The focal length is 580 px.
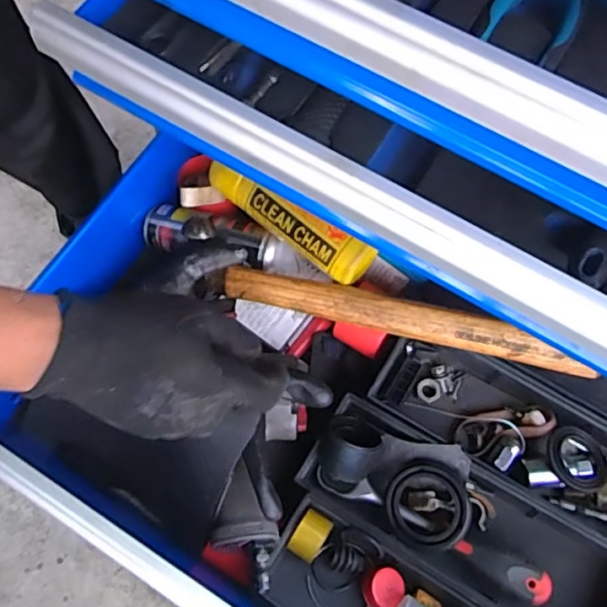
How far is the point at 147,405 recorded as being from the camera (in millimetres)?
347

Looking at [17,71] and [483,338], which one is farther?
[17,71]

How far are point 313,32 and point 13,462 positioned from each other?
0.36 meters

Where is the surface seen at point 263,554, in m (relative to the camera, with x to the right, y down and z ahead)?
(-0.032, 0.199, 0.463)

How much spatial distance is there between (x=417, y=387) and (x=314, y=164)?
28.2cm

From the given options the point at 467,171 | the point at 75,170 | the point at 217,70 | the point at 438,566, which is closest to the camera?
the point at 467,171

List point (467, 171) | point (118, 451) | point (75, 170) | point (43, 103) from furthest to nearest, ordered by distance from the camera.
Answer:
point (75, 170) → point (43, 103) → point (118, 451) → point (467, 171)

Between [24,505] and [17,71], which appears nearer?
[17,71]

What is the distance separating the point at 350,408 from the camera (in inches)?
21.25

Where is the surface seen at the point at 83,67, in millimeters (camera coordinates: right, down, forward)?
(-140, -150, 371)

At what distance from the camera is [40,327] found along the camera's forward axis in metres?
0.31

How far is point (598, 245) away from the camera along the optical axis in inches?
13.83

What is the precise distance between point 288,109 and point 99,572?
767 millimetres

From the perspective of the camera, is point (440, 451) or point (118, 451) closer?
point (440, 451)

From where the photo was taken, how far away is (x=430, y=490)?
50.6 centimetres

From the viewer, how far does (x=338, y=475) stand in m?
0.50

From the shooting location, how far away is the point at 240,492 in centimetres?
47.9

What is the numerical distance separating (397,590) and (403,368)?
0.19 m

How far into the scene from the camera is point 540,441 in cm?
52.3

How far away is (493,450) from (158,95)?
0.41 metres

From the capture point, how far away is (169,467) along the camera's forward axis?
1.823 ft

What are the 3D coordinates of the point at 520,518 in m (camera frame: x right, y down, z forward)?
(0.187, 0.185, 0.503)
